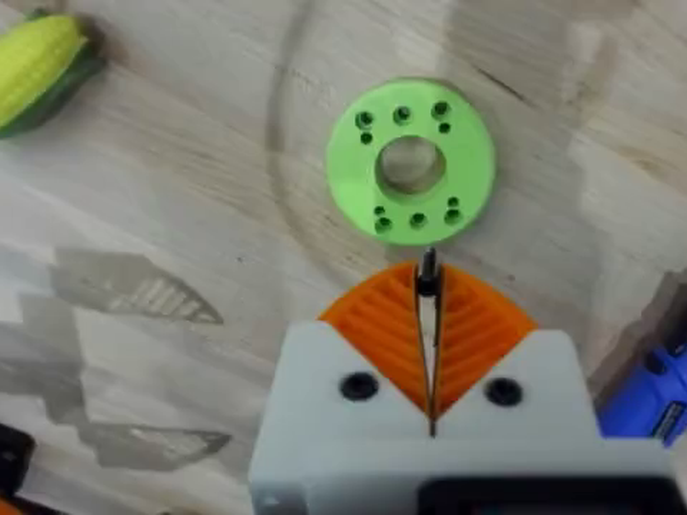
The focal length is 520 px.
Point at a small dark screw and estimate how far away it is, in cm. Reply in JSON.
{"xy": [359, 386], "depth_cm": 14.6}
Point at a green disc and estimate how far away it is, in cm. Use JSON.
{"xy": [410, 109], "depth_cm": 26.6}
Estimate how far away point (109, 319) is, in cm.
33.9
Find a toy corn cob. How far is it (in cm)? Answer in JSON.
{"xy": [19, 80], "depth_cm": 24.8}
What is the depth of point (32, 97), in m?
0.254
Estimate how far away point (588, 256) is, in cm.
31.4
